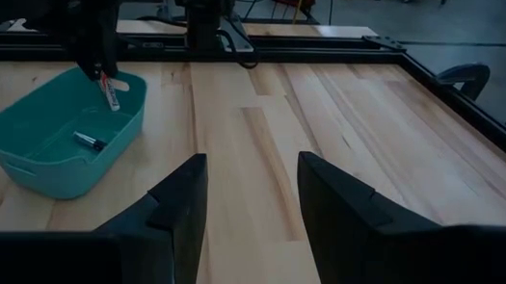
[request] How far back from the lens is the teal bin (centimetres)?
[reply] 33.9 centimeters
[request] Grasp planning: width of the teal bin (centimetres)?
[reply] 15.9 centimeters
